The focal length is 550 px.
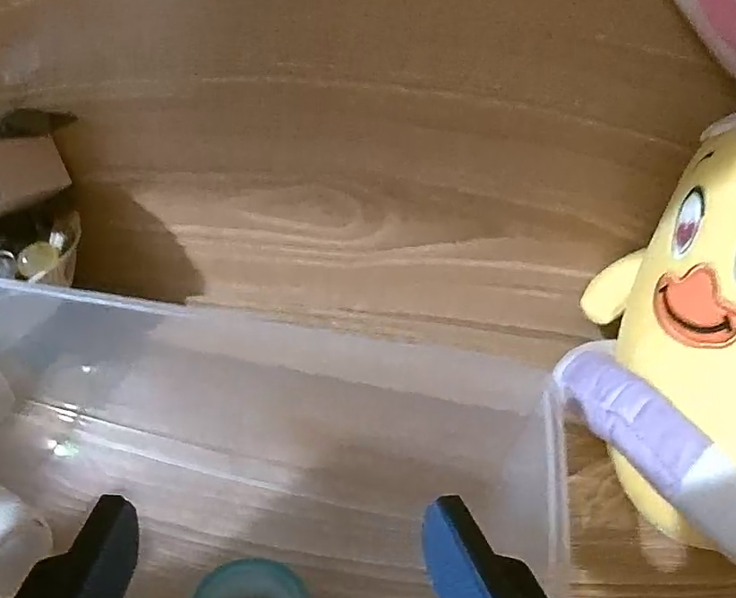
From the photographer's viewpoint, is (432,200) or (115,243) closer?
(432,200)

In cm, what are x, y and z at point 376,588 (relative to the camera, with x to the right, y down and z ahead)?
(0.6, 10.6, 18.5)

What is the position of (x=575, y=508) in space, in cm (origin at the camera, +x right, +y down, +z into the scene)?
(9.6, 8.9, 22.2)

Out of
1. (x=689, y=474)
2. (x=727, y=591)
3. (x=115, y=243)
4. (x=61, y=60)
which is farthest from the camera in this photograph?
(x=115, y=243)

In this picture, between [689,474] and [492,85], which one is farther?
[492,85]

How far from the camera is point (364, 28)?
0.237m

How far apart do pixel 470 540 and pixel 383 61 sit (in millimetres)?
217

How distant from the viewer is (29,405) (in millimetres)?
233

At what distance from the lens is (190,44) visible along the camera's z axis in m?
0.245

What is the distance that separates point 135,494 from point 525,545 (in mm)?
156

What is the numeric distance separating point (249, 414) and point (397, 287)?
0.432ft

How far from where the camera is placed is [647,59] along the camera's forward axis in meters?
0.225

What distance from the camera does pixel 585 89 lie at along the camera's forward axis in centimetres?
24.0

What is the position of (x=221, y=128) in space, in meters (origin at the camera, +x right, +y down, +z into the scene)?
(-0.073, -0.090, 0.270)

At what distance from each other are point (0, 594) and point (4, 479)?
81mm

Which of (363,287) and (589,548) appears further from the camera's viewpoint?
(363,287)

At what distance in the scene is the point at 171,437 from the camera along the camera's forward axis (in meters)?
0.229

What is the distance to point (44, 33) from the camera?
239mm

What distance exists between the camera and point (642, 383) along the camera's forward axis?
0.177m

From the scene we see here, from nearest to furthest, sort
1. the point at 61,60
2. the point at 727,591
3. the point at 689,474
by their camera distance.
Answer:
the point at 689,474, the point at 727,591, the point at 61,60

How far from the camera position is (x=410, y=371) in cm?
18.5

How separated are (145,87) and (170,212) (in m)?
0.075

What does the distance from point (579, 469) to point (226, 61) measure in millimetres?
258
